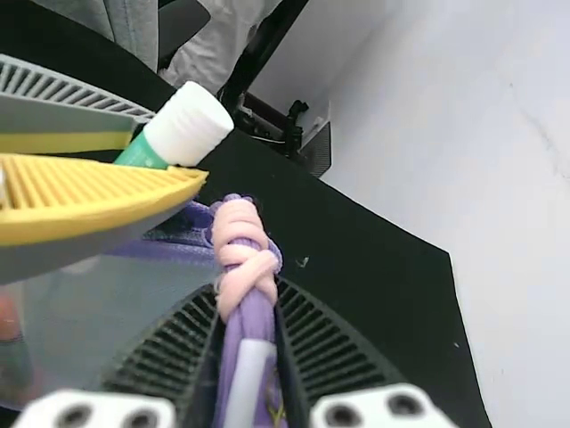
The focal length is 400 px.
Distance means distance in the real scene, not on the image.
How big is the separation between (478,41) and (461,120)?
0.749ft

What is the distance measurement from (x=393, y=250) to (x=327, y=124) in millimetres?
1052

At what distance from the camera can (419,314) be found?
0.575 m

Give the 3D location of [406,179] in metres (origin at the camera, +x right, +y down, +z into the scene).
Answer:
(0.324, -0.076, 1.025)

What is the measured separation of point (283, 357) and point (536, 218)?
2.393 feet

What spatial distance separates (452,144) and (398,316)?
53.6 centimetres

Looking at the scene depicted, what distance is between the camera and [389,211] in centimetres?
103.1

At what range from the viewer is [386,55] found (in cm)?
139.8

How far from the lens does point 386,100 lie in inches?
50.10

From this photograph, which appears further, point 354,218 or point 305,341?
point 354,218

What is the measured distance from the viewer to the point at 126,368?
82 millimetres

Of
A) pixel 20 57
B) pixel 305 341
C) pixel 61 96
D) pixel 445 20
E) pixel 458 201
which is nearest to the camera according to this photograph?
pixel 305 341

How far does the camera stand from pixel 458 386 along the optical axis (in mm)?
534

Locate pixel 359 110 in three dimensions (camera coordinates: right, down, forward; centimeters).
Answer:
(28.1, -34.9, 141.4)

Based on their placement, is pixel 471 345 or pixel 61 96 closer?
pixel 61 96

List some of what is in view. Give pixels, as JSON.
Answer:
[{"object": "cord", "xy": [239, 254]}, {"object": "pouch", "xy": [107, 303]}]

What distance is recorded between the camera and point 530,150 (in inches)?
29.26

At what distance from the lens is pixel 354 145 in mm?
1337
